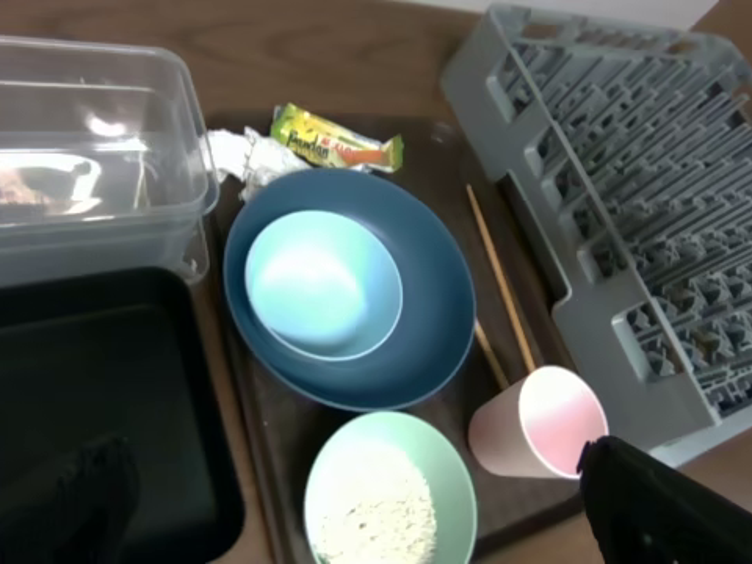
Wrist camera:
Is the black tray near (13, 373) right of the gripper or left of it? Left
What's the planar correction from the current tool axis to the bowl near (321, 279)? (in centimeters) 3cm left, then 11cm down
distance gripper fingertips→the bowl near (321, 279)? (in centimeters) 32cm
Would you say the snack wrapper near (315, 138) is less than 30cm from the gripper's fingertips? No
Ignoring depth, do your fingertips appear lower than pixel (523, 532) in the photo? No
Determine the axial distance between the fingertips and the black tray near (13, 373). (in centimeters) 19cm
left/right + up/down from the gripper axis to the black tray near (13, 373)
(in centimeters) 22cm left, then 12cm down
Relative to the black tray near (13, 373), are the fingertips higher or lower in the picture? Lower
